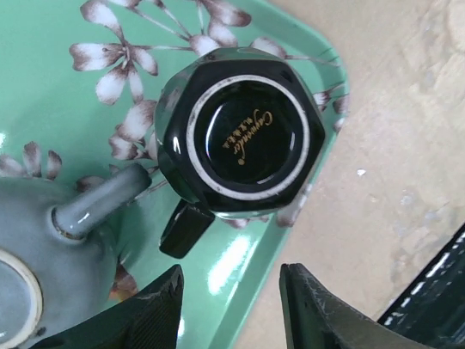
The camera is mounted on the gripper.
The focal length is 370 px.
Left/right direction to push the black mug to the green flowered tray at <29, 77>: left.
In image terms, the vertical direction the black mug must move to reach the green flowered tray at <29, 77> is up.
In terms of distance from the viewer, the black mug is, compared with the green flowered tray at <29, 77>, closer.
